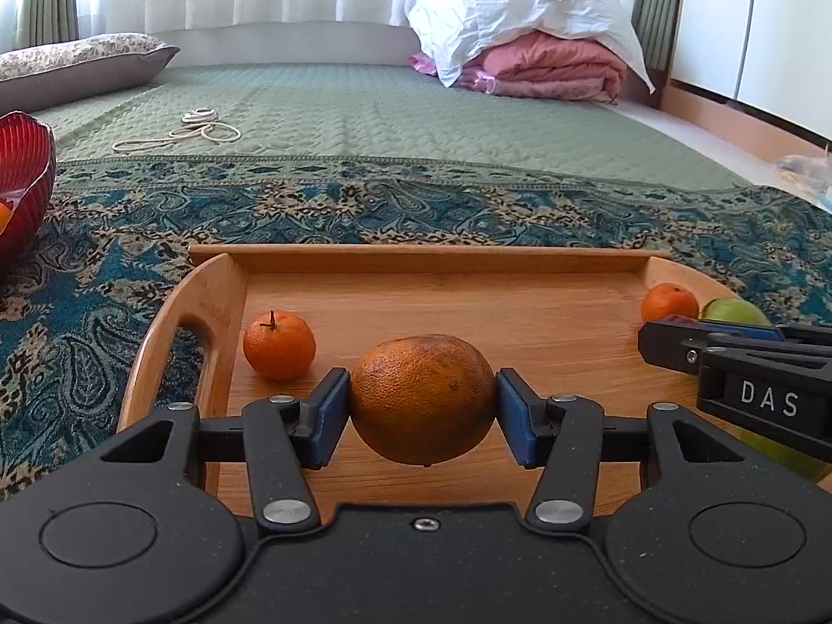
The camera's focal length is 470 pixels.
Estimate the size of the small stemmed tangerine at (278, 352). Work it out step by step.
Physical span ≈ 3.5 cm
Opposite edges: (278, 309), (278, 381)
Span in the image = 381 - 309 = 72 px
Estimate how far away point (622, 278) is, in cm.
34.8
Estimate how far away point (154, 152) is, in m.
0.530
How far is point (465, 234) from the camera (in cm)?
40.3
